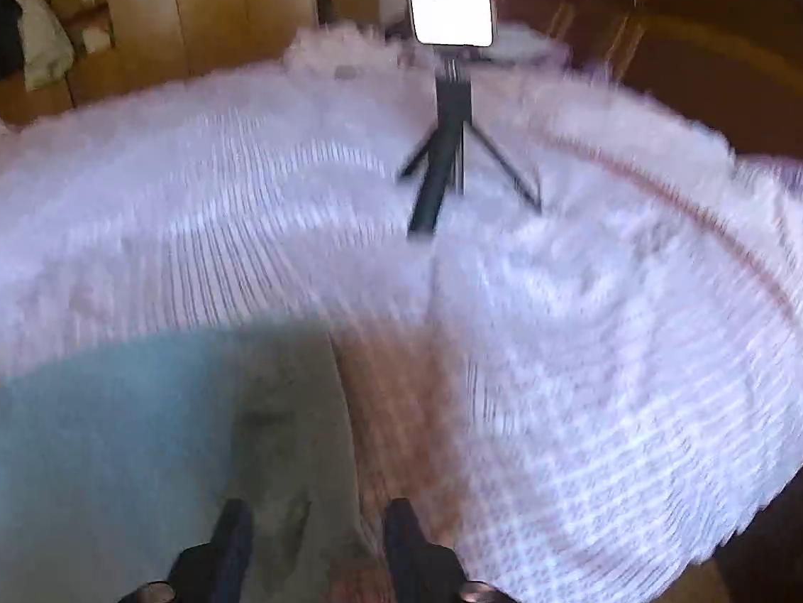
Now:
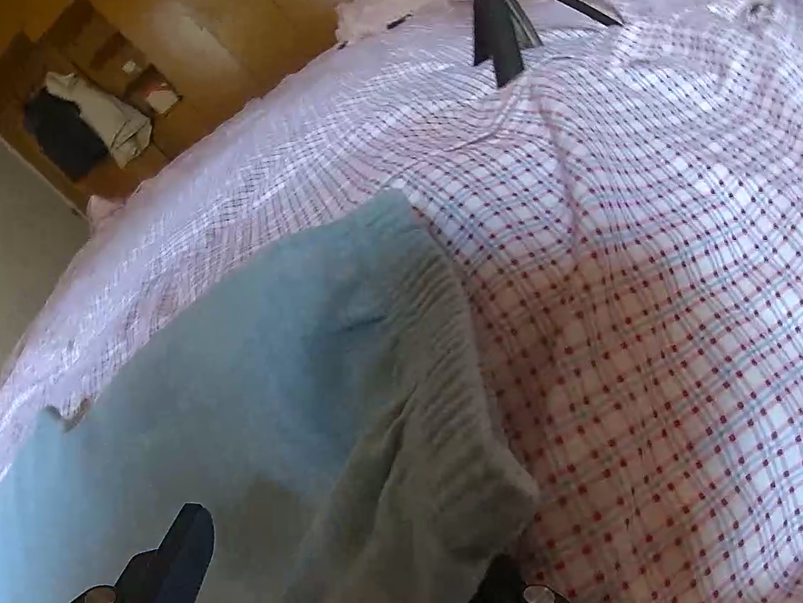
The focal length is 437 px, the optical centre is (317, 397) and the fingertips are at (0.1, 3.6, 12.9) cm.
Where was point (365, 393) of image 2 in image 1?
[274, 467]
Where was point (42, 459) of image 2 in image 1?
out of view
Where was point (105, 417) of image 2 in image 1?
[24, 401]
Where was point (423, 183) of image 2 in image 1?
[337, 313]
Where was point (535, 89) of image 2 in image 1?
[435, 261]
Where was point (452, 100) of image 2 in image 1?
[370, 218]
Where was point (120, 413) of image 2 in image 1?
[43, 404]
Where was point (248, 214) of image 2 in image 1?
[166, 238]
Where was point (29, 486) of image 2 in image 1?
out of view
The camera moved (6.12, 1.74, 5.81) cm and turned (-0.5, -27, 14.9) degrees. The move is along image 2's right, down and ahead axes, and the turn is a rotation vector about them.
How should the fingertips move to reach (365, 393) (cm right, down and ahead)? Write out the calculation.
Same point in image 1: (274, 467)
Lens distortion: small
With the camera's turn undone = (274, 467) rotated by (0.5, 27, -14.9) degrees = (507, 449)
Parallax in x = 507 − 365 = 142 px
Pixels from centre = 507 − 317 = 190 px
Depth = (focal length × move right − pixels from centre × move ahead) / parallax = (437 × 6.12 − 190 × 5.81) / 142 = (2674.44 − 1103.9) / 142 = 1570.54 / 142 = 11.1 cm
Right of the camera = (x − centre x) × depth / focal length = (365 − 317) × 11.1 / 437 = 1.2 cm
Down from the camera = (y − centre y) × depth / focal length = (393 − 397) × 11.1 / 437 = -0.1 cm
From the fingertips = (right, down, depth) − fingertips = (1.2, -0.1, 11.1) − (0.1, 3.6, 12.9) = (1.1, -3.7, -1.8) cm
Would the fingertips close on that exact spot? no
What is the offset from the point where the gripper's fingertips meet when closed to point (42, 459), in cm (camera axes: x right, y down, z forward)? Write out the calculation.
Same point in image 1: out of view, so can't triangulate
Depth ≈ 23.9 cm
Right of the camera ≈ -17.7 cm
Down from the camera ≈ 4.0 cm
From the fingertips = (right, down, depth) − fingertips = (-17.7, 4.0, 23.9) − (0.1, 3.6, 12.9) = (-17.8, 0.4, 11.0) cm
Would the fingertips close on that exact spot? no
